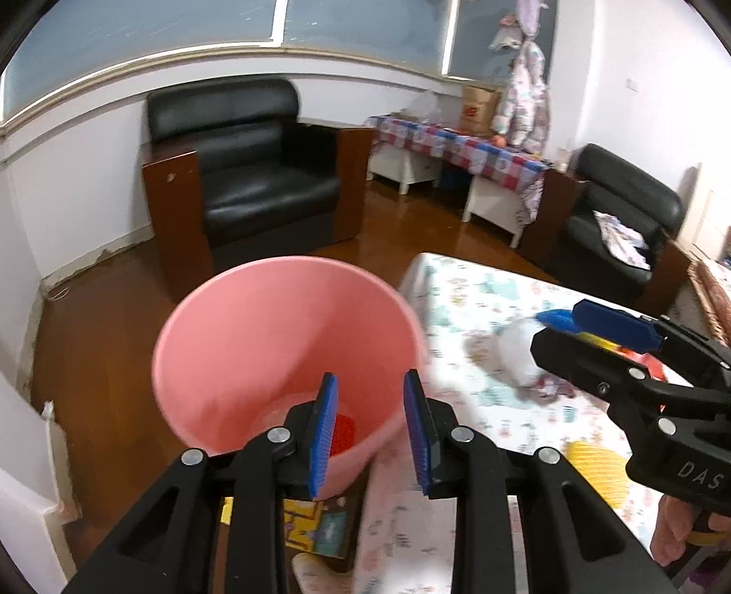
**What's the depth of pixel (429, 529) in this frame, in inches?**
Roughly 5.8 inches

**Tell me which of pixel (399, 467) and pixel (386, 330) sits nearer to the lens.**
Pixel (399, 467)

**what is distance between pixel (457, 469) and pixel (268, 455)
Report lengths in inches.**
Roughly 2.0 inches

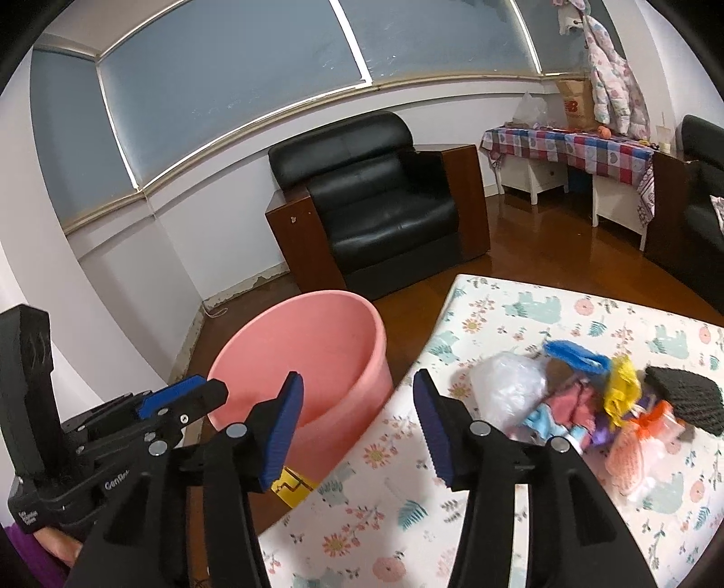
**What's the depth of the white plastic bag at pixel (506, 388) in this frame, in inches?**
Roughly 6.7 inches

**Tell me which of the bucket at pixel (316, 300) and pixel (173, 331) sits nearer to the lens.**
The bucket at pixel (316, 300)

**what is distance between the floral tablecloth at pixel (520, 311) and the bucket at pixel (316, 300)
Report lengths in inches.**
Roughly 10.2 inches

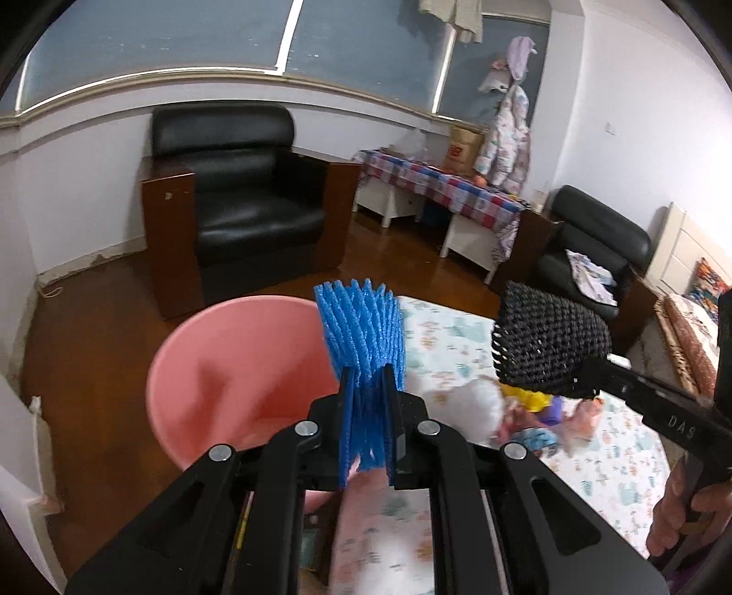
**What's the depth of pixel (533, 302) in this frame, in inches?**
Roughly 7.1 inches

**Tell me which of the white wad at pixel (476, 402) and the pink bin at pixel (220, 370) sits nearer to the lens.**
The white wad

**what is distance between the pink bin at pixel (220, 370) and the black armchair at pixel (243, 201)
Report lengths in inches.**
Roughly 38.5 inches

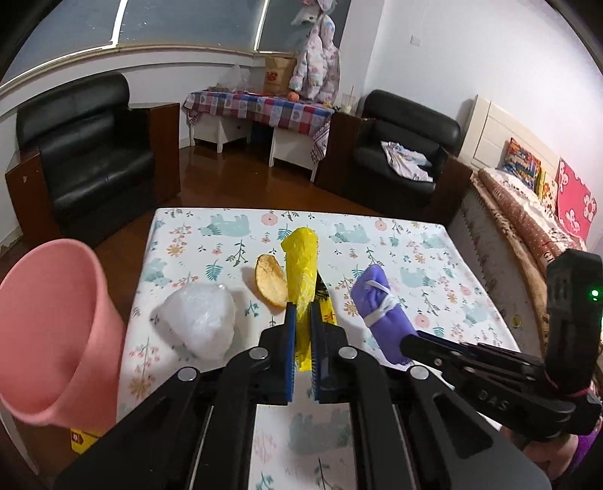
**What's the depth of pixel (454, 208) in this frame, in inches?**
Roughly 46.5 inches

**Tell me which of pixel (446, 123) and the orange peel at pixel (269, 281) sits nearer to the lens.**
The orange peel at pixel (269, 281)

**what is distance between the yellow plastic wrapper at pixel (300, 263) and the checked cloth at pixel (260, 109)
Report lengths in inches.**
Roughly 64.4 inches

